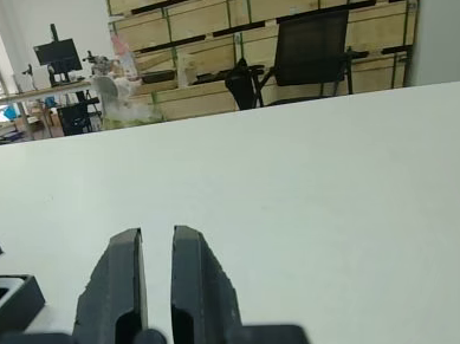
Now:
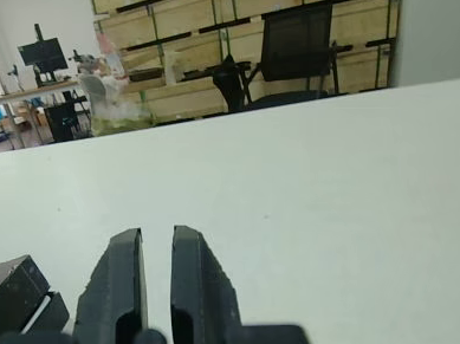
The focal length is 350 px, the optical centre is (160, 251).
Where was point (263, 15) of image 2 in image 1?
[278, 20]
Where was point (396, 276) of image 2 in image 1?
[403, 274]
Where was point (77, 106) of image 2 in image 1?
[90, 108]
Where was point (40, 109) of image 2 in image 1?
[54, 109]
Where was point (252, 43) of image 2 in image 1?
[266, 47]
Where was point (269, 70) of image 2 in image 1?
[282, 74]
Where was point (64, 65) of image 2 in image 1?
[78, 66]
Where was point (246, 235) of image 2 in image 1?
[245, 230]
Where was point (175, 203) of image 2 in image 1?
[175, 197]
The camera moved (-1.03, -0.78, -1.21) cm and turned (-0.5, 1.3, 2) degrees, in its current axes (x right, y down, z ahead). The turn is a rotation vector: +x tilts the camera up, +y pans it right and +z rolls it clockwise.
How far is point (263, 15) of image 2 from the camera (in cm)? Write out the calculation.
Same point in image 1: (278, 20)
Lens distortion: small
Without the rotation = (278, 20) rotated by (0.5, -1.3, -2) degrees = (262, 13)
Disparity in y = 13 - 15 = -2 px, too small to triangulate
Depth by eye ≈ 220.8 cm
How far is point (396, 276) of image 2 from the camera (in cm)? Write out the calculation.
Same point in image 1: (403, 274)
Lens distortion: small
Without the rotation = (403, 274) rotated by (0.5, -1.3, -2) degrees = (392, 262)
Disparity in y = 262 - 276 = -14 px
Pixels from centre = 262 - 251 = 11 px
Depth = (focal length × move down - pixels from centre × move ahead) / disparity = (350 × (-0.78) - 11 × (-1.21)) / (-14) = (-273 - (-13.31)) / (-14) = -259.69 / (-14) = 18.5 cm
